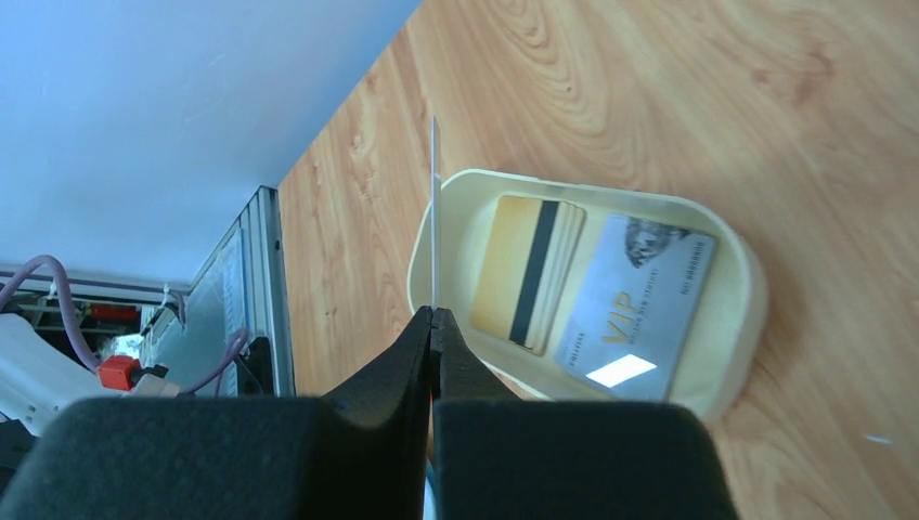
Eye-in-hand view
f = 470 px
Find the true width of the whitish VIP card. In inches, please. 2.2 inches
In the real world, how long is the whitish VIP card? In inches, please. 3.4 inches
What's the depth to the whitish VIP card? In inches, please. 9.1 inches
